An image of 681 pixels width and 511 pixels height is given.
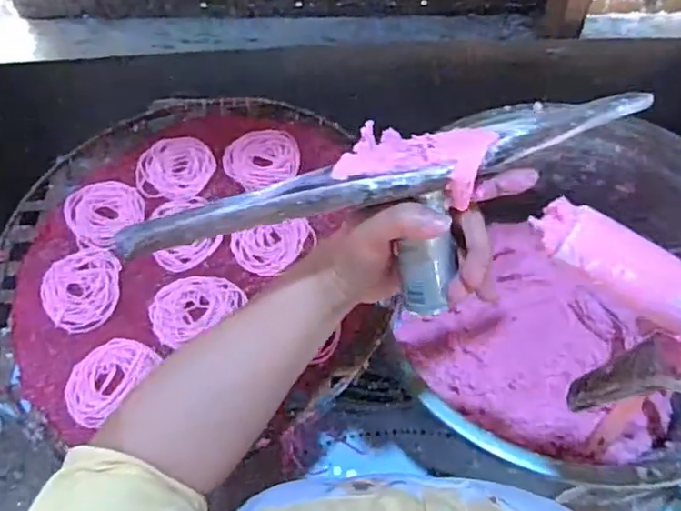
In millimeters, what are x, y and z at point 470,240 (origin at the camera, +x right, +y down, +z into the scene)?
(75, -9, 348)

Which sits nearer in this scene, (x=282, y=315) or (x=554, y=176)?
(x=282, y=315)

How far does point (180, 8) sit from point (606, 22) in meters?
0.626

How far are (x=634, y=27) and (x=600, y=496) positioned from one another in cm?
63.7

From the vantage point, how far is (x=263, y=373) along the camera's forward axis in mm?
383

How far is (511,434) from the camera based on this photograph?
23.30 inches

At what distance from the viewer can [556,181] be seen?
0.763 meters

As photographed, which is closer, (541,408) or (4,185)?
(541,408)

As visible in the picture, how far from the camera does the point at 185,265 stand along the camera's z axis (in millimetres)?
560

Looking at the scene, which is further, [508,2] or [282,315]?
[508,2]

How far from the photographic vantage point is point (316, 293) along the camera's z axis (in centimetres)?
37.8

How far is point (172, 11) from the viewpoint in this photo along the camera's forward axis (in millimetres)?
911

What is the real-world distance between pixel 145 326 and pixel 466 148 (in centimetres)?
34.4

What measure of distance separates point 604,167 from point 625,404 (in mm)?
289

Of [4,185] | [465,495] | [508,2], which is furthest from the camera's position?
[508,2]

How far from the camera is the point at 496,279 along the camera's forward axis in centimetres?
70.8

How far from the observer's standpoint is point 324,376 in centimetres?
50.5

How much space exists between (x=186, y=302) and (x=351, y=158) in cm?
26.9

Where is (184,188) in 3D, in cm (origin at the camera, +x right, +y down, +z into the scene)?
(-15.7, -6.7, 60.4)

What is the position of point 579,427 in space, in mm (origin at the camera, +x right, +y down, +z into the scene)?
(237, 171, 597)

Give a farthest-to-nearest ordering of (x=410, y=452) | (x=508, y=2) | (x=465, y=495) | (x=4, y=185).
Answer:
(x=508, y=2) → (x=4, y=185) → (x=410, y=452) → (x=465, y=495)

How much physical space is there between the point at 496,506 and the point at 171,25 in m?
0.820

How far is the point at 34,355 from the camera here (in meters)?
0.527
